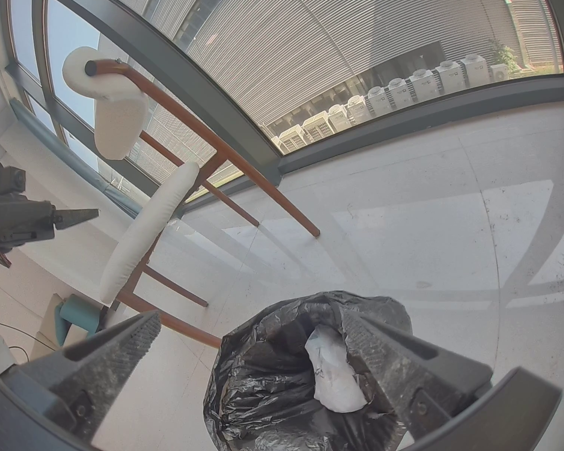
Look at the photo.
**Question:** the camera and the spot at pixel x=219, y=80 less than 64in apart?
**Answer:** yes

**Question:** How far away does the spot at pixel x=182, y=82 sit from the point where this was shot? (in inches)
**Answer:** 24.1

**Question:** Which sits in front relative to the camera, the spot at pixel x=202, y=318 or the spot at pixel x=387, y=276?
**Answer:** spot at pixel x=387, y=276

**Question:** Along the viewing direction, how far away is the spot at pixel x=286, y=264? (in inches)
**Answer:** 25.3

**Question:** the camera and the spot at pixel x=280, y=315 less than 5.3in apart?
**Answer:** no

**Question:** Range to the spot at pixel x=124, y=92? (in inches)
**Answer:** 9.1

